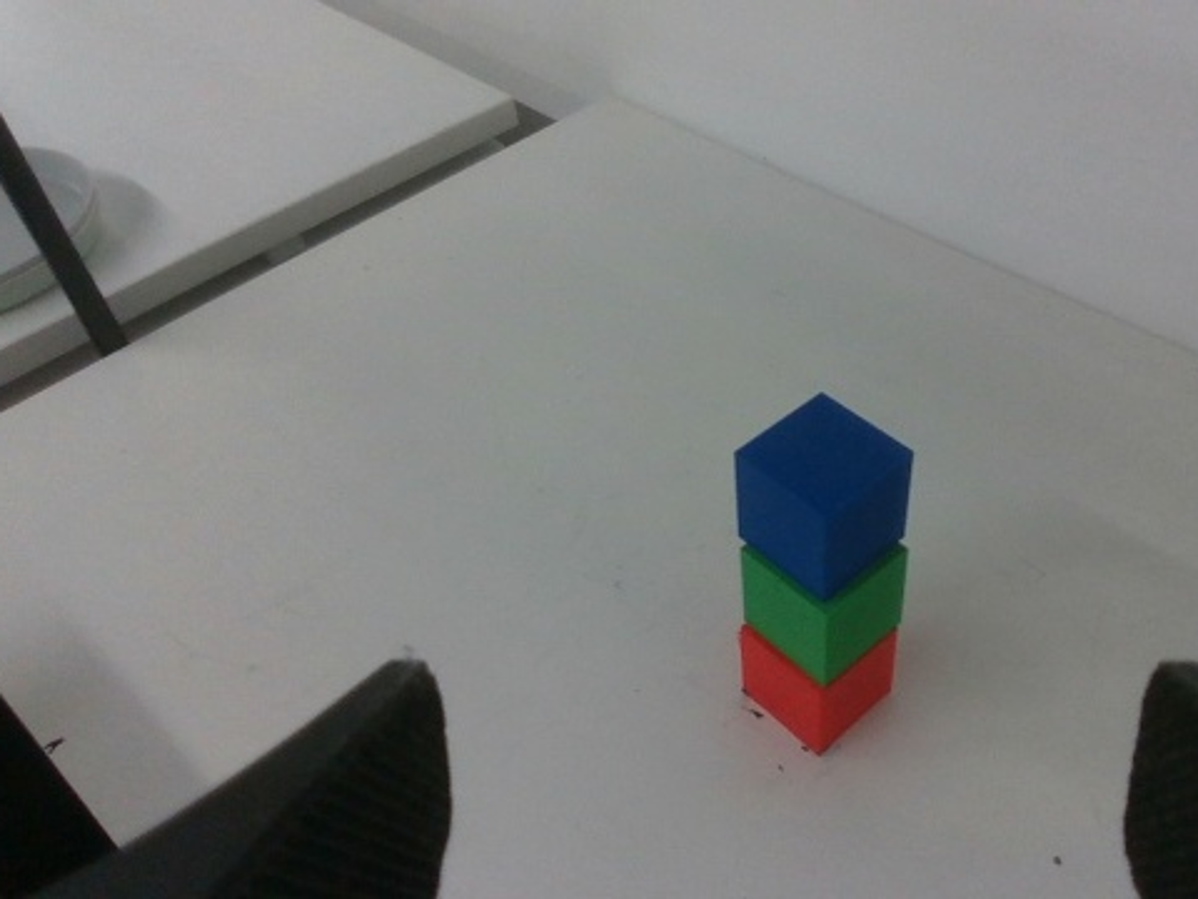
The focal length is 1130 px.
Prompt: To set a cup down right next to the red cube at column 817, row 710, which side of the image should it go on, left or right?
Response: Right

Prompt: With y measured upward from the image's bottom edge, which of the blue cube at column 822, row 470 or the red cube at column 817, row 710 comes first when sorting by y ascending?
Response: The red cube

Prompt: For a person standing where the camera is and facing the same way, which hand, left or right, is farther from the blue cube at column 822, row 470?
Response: Left

